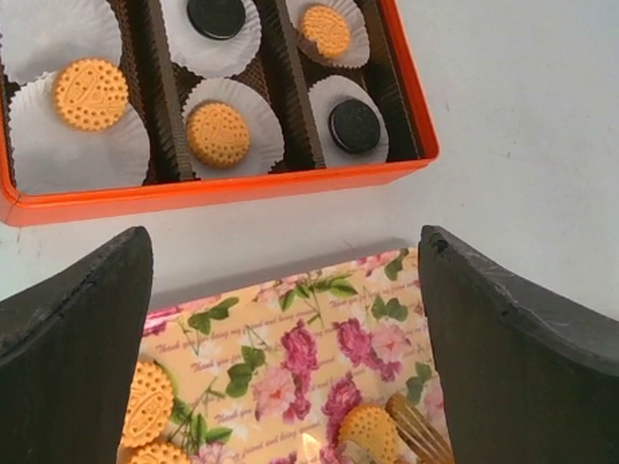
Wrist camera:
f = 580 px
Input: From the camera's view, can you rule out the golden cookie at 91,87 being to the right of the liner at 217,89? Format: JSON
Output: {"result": "yes"}
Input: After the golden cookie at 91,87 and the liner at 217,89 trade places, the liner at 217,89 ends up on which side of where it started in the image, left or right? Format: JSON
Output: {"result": "left"}
